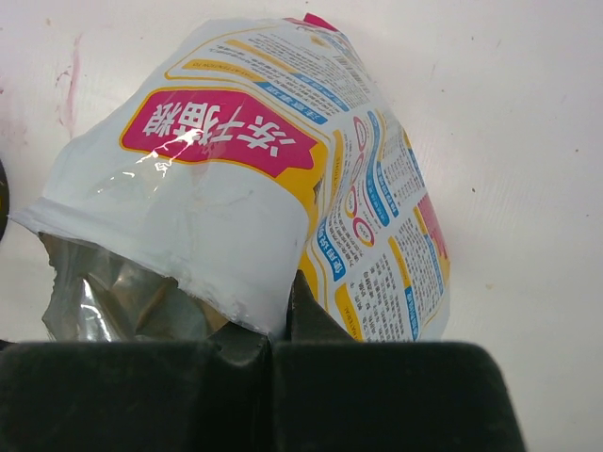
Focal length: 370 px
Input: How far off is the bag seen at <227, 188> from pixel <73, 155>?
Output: The distance is about 0.074 meters.
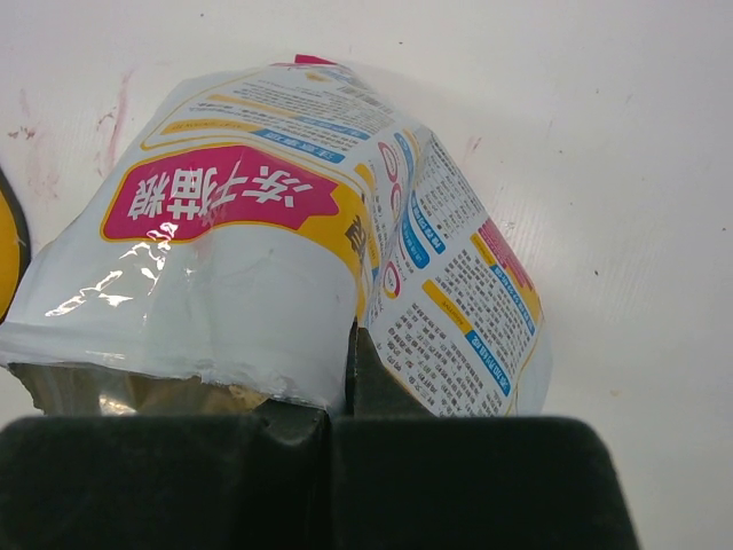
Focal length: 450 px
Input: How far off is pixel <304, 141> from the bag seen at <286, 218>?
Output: The distance is about 0.047 meters.
